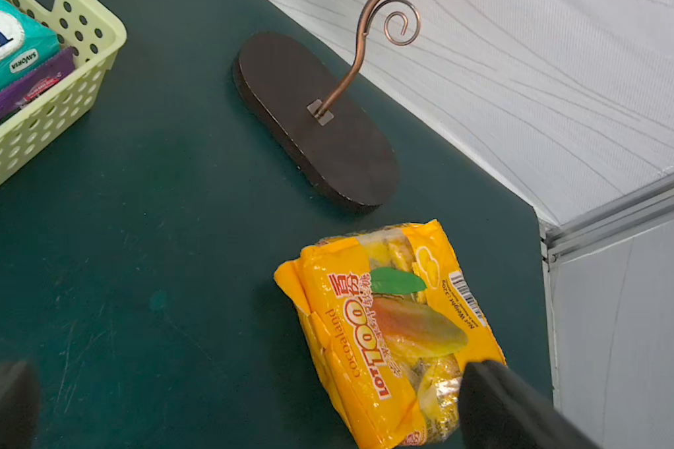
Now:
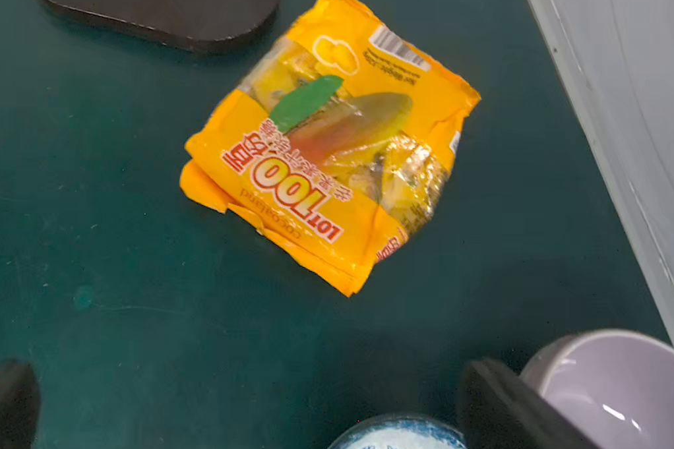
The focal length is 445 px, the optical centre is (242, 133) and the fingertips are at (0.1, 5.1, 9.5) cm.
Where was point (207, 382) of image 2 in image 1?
[212, 444]
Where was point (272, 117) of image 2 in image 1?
[370, 275]
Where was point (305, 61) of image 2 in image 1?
[404, 254]
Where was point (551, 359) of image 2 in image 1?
out of view
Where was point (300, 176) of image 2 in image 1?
[372, 332]
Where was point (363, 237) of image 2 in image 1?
[400, 414]
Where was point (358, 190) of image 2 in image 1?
[406, 375]
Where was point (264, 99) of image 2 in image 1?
[370, 258]
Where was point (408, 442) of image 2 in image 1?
out of view
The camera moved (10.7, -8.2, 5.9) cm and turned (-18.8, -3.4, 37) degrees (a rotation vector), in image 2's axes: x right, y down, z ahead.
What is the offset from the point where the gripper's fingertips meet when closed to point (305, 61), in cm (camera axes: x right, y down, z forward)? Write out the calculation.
Match in image 1: (404, 254)
Lens distortion: small
With the camera's turn undone = (404, 254) rotated by (18.8, 3.4, -37) degrees = (429, -17)
Parallax in x = 429 - 305 = 124 px
Pixels from centre = 429 - 242 = 187 px
Depth = (focal length * move right - pixels from centre * move ahead) / parallax = (445 * 10.7 - 187 * 5.9) / 124 = (4761.5 - 1103.3) / 124 = 3658.2 / 124 = 29.5 cm
Right of the camera: about 4.1 cm
Down from the camera: about -4.5 cm
From the fingertips = (right, down, depth) - fingertips = (4.1, -4.5, 29.5) - (0.1, 5.1, 9.5) = (4.0, -9.6, 20.0) cm
Between the fingers? no
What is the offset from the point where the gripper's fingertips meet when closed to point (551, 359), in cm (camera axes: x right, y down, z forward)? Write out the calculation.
Match in image 1: out of view, so can't triangulate
Estimated depth: about 23.4 cm
Right of the camera: about 16.2 cm
Down from the camera: about 11.1 cm
From the fingertips = (right, down, depth) - fingertips = (16.2, 11.1, 23.4) - (0.1, 5.1, 9.5) = (16.1, 6.0, 13.9) cm
Between the fingers? no
